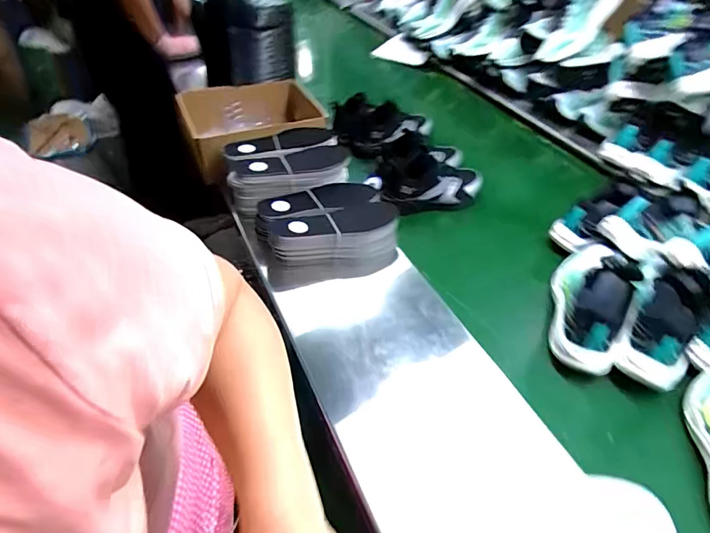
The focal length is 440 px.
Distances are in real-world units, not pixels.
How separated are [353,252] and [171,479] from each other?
0.428m

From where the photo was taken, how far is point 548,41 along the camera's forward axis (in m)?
1.024

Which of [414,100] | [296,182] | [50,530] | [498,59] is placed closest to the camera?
[50,530]

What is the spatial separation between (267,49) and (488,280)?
0.669 meters

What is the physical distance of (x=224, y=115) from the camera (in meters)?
0.868

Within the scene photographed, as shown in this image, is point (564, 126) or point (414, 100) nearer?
point (564, 126)

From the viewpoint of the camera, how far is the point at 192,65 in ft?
4.169

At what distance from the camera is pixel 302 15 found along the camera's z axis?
179.3 centimetres

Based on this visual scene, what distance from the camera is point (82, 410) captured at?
0.140 m

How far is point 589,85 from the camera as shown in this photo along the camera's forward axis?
104.7cm

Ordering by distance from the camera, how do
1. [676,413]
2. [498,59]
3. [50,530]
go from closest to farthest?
1. [50,530]
2. [676,413]
3. [498,59]

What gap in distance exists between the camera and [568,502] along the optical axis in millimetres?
445

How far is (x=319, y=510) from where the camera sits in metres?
0.227

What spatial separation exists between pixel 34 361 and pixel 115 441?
5.0 centimetres

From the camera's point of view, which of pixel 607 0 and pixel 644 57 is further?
pixel 607 0

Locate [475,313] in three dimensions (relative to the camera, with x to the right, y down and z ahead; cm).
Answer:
(20.0, 7.9, 73.0)

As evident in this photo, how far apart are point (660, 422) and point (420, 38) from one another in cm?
116.5

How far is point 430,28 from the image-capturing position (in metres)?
1.284

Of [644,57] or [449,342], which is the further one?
[644,57]

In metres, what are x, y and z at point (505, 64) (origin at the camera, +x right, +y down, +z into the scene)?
(0.390, -0.521, 1.160)

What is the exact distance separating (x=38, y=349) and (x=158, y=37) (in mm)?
1417

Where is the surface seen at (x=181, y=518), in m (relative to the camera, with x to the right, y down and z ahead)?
(-0.188, 0.272, 0.455)

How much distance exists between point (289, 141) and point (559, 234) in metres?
0.516
